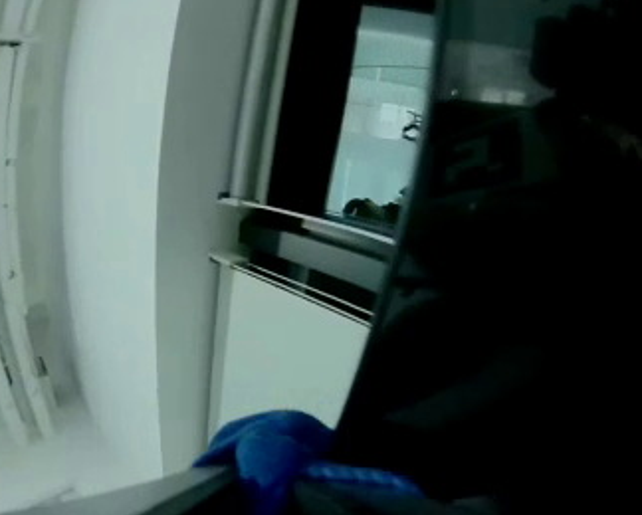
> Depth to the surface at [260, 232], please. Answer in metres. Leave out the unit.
0.737
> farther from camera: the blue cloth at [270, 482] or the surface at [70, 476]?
surface at [70, 476]
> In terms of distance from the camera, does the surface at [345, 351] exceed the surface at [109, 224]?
no
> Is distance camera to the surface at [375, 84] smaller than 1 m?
yes
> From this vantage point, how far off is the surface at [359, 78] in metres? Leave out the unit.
0.671
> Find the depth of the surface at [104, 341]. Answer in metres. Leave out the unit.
0.844
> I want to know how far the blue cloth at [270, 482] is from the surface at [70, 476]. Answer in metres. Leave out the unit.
1.767
